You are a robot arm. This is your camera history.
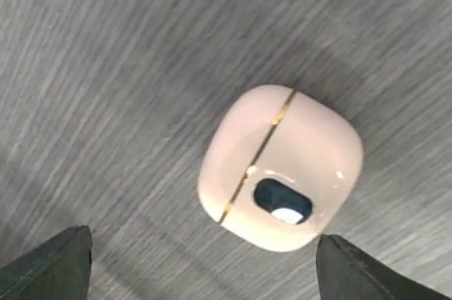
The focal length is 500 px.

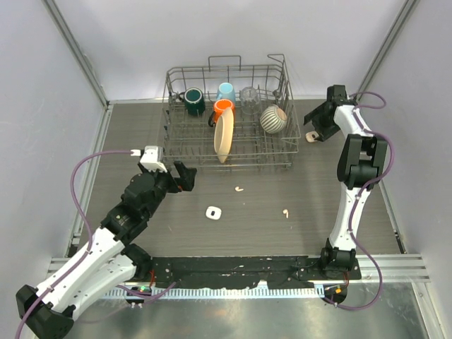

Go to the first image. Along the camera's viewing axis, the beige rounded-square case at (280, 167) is 14.6 centimetres out.
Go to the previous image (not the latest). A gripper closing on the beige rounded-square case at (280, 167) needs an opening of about 4.3 centimetres.
